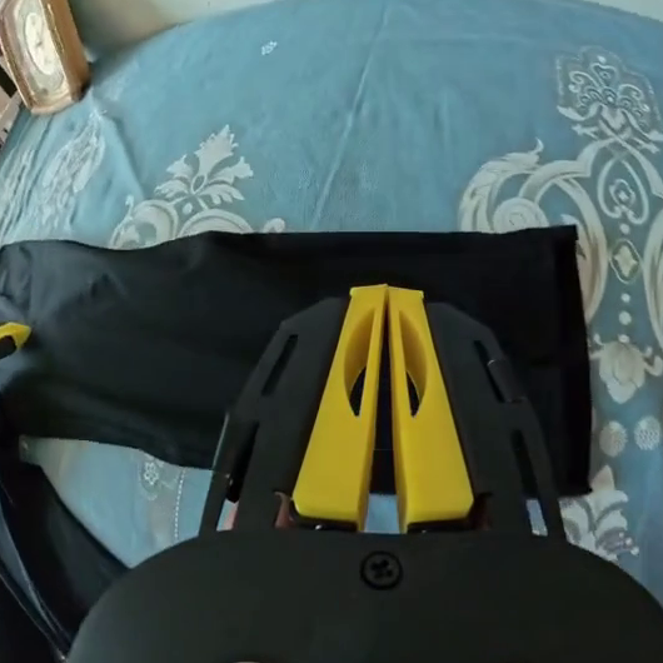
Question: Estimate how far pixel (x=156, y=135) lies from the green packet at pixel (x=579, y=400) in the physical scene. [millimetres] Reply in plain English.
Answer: I can't find the green packet in this picture.

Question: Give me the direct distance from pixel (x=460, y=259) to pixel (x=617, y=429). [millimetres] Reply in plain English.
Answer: 118 millimeters

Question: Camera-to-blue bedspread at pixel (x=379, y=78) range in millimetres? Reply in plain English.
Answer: Depth: 220 millimeters.

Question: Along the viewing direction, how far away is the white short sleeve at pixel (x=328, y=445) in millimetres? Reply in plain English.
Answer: The camera can't see the white short sleeve from here.

